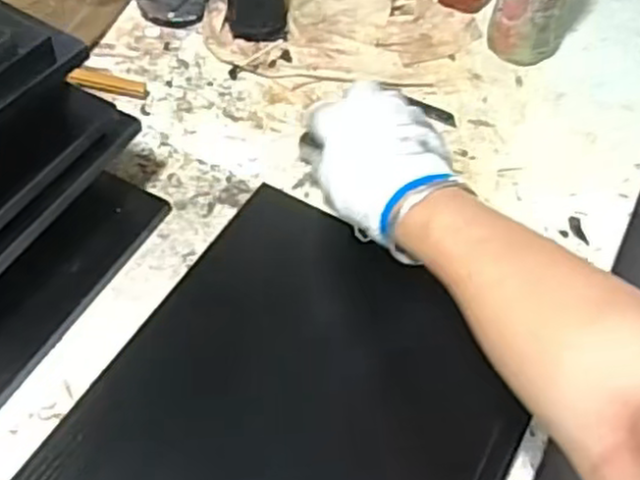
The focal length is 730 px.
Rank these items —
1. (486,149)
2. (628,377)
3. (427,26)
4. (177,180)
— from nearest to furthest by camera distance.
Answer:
1. (628,377)
2. (177,180)
3. (486,149)
4. (427,26)

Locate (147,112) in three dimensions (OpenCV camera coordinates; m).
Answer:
(-0.165, -0.123, 0.696)

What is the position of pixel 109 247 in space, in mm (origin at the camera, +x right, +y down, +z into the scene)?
(-166, 6, 574)

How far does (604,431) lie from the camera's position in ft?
1.00

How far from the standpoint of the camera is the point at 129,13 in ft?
2.56

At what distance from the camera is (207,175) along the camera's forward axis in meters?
0.63

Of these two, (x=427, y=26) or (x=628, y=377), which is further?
(x=427, y=26)

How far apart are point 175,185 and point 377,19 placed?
304mm

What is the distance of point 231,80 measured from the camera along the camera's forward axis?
729 millimetres

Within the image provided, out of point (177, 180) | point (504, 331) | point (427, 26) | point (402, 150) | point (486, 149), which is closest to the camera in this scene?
point (504, 331)

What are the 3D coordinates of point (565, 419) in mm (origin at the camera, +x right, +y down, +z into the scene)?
(108, 78, 326)

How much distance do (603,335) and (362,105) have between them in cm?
25.5

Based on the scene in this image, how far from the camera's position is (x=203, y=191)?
0.62 m

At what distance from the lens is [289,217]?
0.58 m

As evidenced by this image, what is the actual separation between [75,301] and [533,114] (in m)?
0.47

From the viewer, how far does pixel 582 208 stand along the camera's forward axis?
0.66m

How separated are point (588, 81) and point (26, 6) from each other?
0.56 metres

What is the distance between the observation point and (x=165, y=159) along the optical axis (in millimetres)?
642

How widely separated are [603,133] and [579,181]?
70 mm

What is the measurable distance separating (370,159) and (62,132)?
216mm

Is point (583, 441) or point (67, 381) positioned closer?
point (583, 441)

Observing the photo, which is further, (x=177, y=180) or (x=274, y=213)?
(x=177, y=180)

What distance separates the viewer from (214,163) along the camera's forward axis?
2.181 feet
